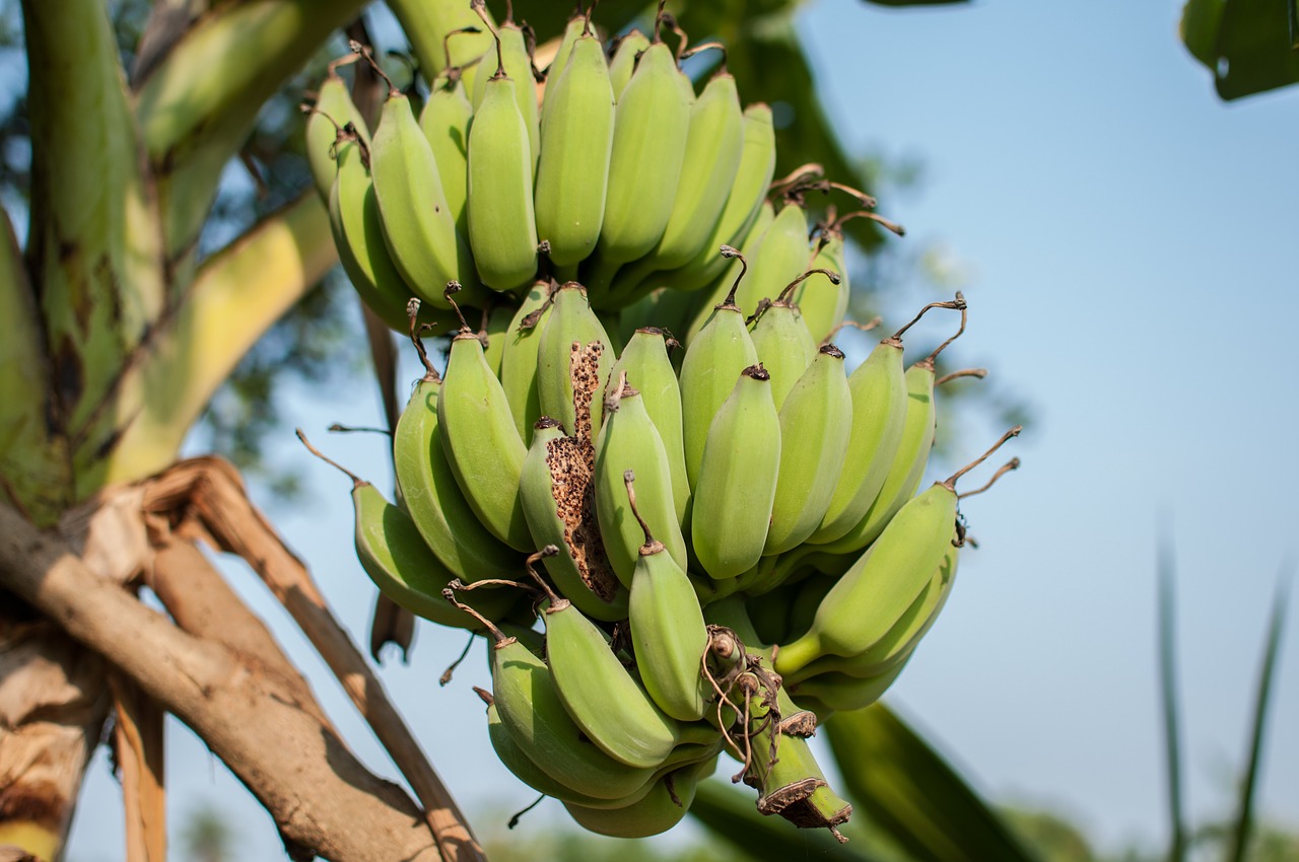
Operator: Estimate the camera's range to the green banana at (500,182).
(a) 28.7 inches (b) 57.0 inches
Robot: (a)
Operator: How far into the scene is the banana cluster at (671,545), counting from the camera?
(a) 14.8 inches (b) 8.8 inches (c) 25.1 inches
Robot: (c)
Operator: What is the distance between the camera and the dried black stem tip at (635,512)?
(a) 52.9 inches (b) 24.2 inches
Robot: (b)
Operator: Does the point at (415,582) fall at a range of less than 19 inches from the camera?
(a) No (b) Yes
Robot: (a)
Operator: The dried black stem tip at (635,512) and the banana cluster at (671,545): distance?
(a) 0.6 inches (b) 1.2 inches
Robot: (b)
